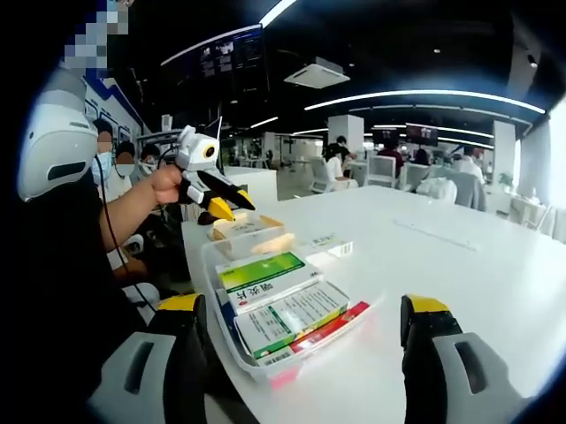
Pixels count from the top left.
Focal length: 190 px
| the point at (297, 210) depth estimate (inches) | 27.0 |
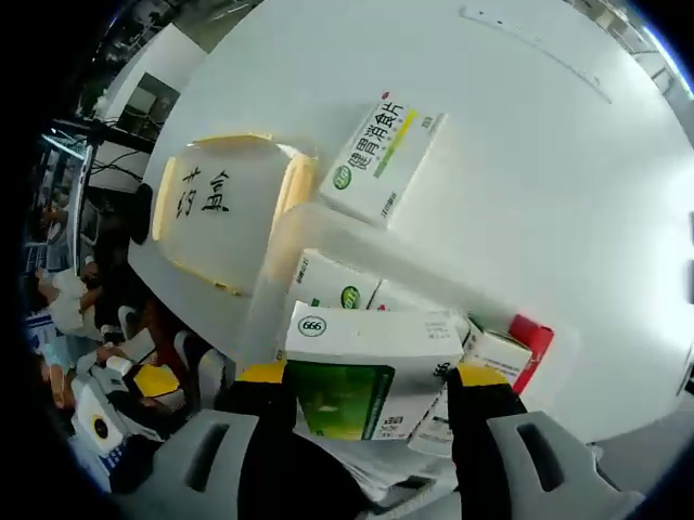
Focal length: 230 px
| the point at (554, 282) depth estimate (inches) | 7.1 |
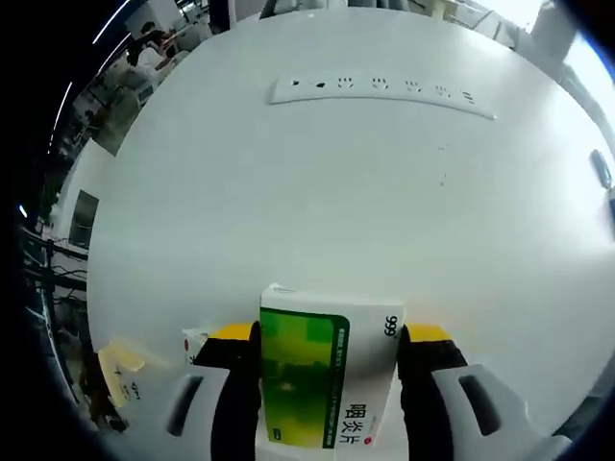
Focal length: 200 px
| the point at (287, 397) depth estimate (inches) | 3.5 |
